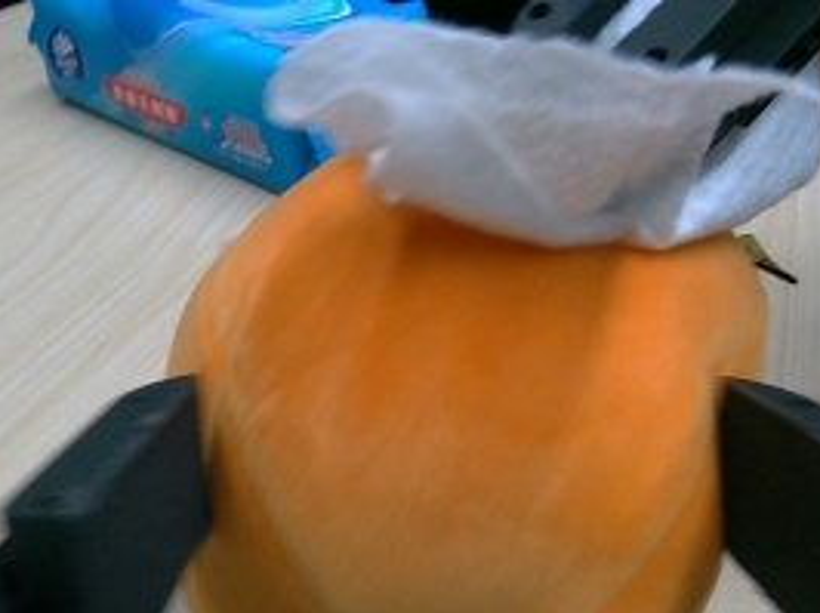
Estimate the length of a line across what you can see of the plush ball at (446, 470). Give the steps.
Real size: about 6.7 cm
Edges: (206, 421), (719, 527)
Size in pixels = sqrt((719 - 206)^2 + (527 - 421)^2) = 524 px
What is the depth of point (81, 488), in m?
0.063
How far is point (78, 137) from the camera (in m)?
0.354
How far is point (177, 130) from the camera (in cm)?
32.7
